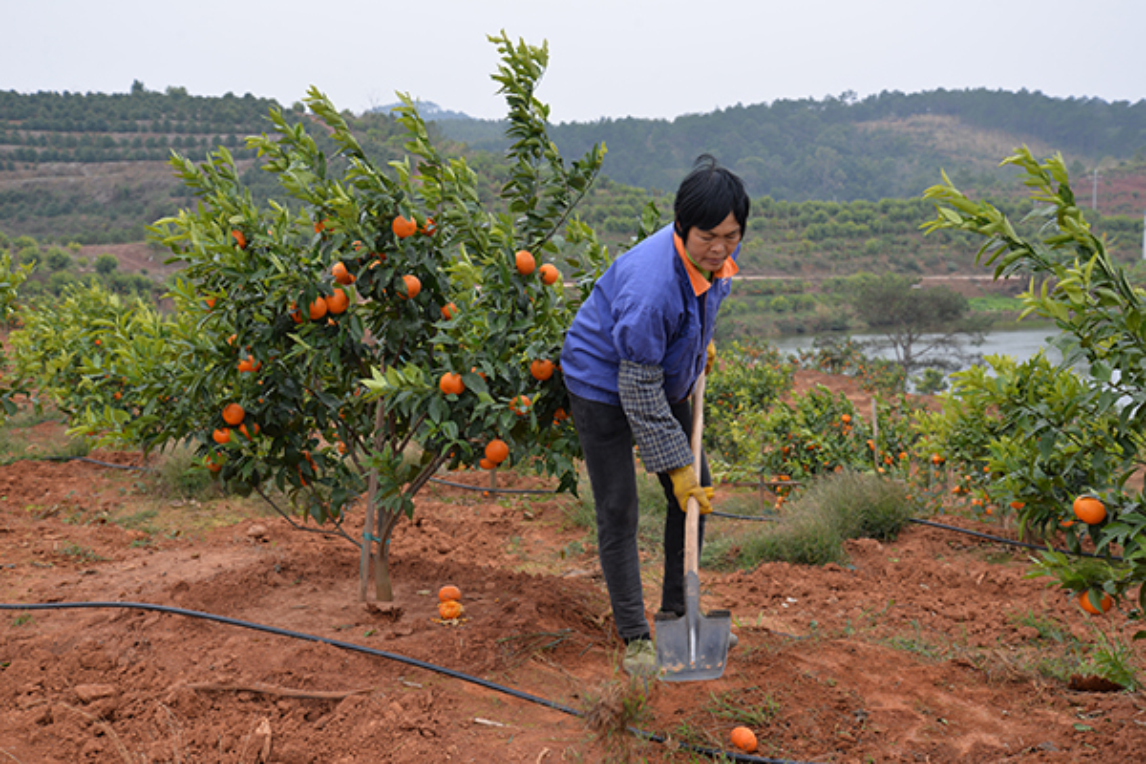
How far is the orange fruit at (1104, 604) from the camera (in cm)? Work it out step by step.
Edges: (1078, 600), (1113, 605)
Actual size ≈ 9.7 cm
Size in the image = √((1113 - 1078)² + (605 - 600)²) = 35 px
Focal length ≈ 750 px
Distance = focal length · actual size / size in the image = 750 · 9.7 / 35 = 207.9 cm
